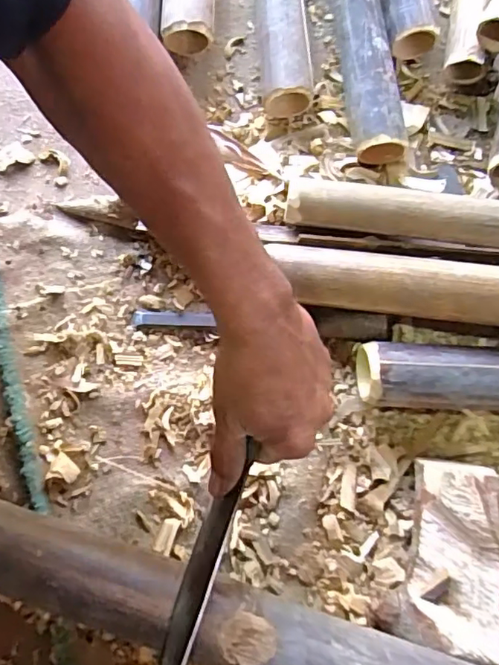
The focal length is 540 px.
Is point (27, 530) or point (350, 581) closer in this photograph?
point (27, 530)

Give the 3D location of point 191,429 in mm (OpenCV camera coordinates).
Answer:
(-59, 81, 527)

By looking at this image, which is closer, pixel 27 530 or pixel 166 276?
pixel 27 530

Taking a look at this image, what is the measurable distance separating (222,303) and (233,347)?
31mm

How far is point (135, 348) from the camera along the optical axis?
1.738 feet

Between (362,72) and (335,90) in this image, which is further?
(335,90)

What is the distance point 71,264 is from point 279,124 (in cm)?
27.5

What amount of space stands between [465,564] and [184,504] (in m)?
0.24

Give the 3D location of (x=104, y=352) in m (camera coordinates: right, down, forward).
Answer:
(-0.144, 0.011, 0.523)

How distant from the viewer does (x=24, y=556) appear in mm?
428

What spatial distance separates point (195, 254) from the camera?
1.053 ft

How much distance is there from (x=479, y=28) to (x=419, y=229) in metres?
0.23

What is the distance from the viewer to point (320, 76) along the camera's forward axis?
587 mm

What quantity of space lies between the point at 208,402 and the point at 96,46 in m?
0.35

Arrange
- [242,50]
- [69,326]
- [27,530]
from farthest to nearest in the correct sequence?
[242,50]
[69,326]
[27,530]

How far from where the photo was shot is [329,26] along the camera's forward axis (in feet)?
1.92

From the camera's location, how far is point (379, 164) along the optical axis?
56.7 cm

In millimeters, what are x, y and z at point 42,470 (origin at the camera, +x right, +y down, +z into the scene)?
(-189, 114, 500)

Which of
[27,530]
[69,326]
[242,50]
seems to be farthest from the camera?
[242,50]

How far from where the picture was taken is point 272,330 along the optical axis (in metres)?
0.36

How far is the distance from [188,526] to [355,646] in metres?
0.16

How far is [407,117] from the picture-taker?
581 mm

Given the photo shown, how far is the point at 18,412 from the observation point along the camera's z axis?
0.51 m
